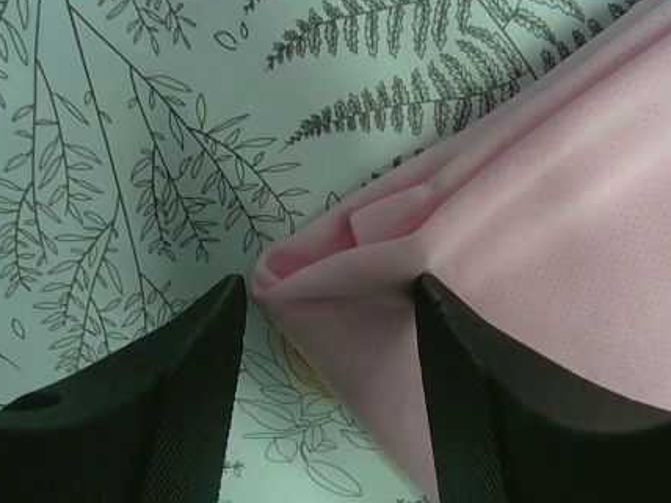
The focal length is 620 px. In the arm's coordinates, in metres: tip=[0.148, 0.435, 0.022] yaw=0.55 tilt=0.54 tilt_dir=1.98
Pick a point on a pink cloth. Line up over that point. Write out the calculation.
Pink cloth: at (635, 218)
Where the gripper would land: (328, 289)
Error right in the picture ≈ 0.072 m
Error up in the picture ≈ 0.018 m
Picture right, in the arm's axes = (cos(yaw), sin(yaw)) = (cos(0.55), sin(0.55)) = (0.853, 0.523)
Picture up, in the arm's axes = (-sin(yaw), cos(yaw)) = (-0.523, 0.853)
Move = error right × picture right + error up × picture up = 0.072 × (0.853, 0.523) + 0.018 × (-0.523, 0.853) = (0.052, 0.053) m
New position = tip + move = (0.148, 0.435) + (0.052, 0.053) = (0.200, 0.488) m
Distance to move = √(0.052² + 0.053²) = 0.074 m
Lined up to begin with (within 0.02 m)? 0.074 ≥ 0.02, so no
